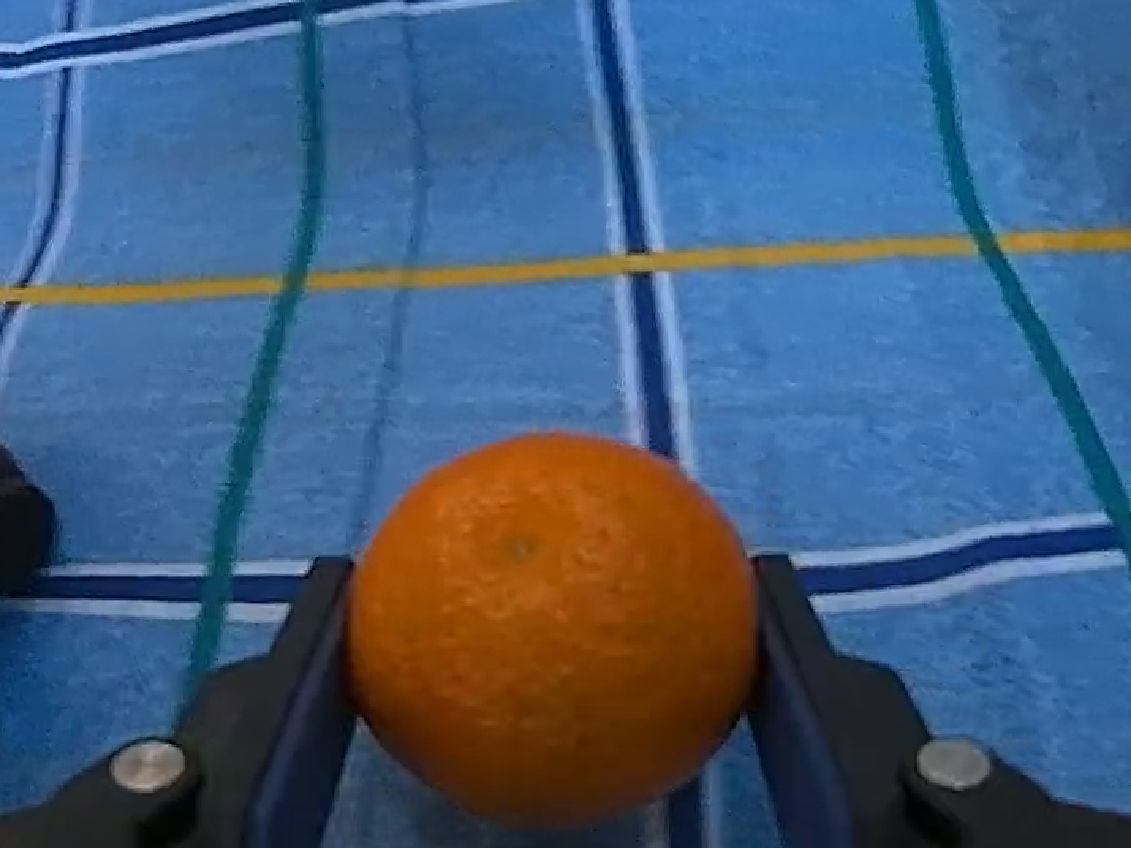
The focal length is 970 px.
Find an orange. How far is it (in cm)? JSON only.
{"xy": [551, 627], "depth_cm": 9.2}
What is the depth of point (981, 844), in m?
0.063
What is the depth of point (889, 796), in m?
0.071
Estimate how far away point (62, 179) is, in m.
0.241
